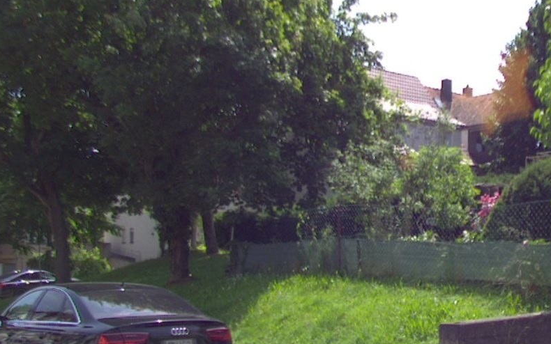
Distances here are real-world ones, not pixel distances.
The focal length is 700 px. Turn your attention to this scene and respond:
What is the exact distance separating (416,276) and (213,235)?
19832 millimetres

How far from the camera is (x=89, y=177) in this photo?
31092 mm

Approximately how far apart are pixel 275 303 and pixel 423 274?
10.9 ft

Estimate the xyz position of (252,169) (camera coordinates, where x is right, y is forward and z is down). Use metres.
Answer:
(-0.48, 16.60, -0.03)

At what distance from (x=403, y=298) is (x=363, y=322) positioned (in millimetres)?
971

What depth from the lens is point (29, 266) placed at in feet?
179

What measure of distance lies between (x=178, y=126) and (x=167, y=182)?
7.59 ft

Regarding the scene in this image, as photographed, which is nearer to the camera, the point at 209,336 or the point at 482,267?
the point at 209,336

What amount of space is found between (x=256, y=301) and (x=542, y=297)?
6.29 meters

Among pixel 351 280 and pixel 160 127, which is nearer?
pixel 351 280

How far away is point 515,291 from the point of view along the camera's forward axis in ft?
31.7

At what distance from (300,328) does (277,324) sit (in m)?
0.84

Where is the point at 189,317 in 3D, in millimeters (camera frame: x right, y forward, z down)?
(-977, 8176, 1648)

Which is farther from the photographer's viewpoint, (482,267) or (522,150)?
(522,150)

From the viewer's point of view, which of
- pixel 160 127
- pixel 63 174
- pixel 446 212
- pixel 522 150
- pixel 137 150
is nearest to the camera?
pixel 446 212

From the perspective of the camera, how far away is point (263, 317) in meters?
12.9

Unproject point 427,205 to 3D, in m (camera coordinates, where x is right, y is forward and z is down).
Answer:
(3.96, 17.84, 0.81)

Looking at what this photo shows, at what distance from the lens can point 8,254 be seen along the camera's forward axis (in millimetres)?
54450

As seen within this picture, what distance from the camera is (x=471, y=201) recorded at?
71.3 ft

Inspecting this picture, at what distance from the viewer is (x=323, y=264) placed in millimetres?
14134

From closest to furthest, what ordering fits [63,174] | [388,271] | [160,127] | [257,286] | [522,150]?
[388,271]
[257,286]
[160,127]
[63,174]
[522,150]

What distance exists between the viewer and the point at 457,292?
34.4 ft

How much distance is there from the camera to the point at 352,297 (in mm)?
12076
